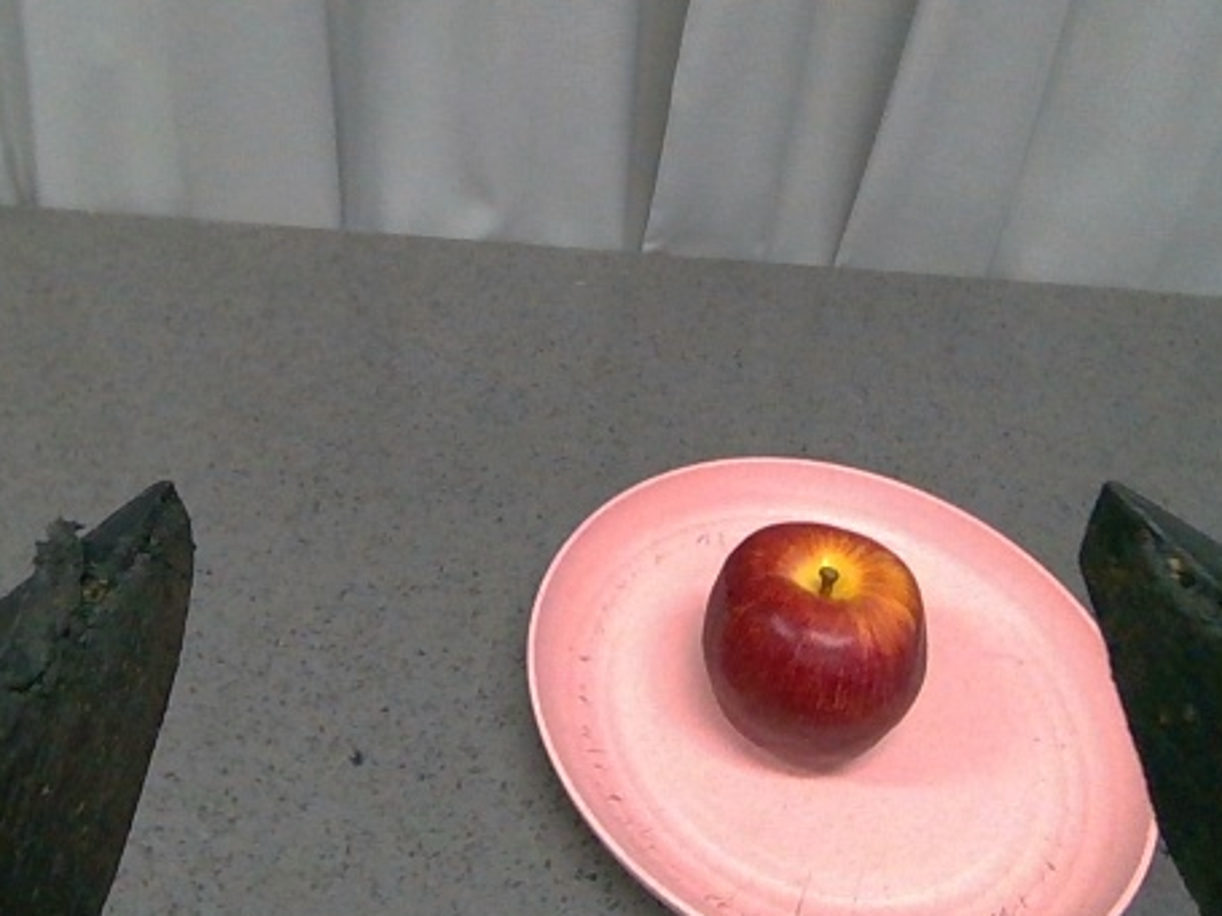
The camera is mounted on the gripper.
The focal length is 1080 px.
**Question:** How wide is the apple at (x=812, y=621) from the gripper's point of view?
Options: 4.6cm | 7.5cm | 12.0cm | 19.4cm
**Answer:** 7.5cm

